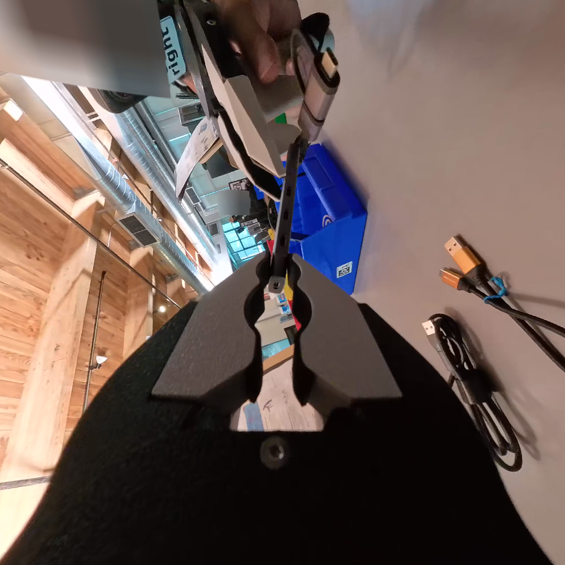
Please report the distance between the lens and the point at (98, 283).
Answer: It's roughly 366.4 centimeters from the lens.
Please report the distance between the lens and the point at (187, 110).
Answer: It's roughly 199.7 centimeters from the lens.
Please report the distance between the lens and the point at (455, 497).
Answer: It's roughly 4.5 centimeters from the lens.
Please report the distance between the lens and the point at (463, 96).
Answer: It's roughly 15.7 centimeters from the lens.
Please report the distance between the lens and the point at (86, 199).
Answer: It's roughly 379.7 centimeters from the lens.
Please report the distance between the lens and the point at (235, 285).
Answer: It's roughly 10.6 centimeters from the lens.
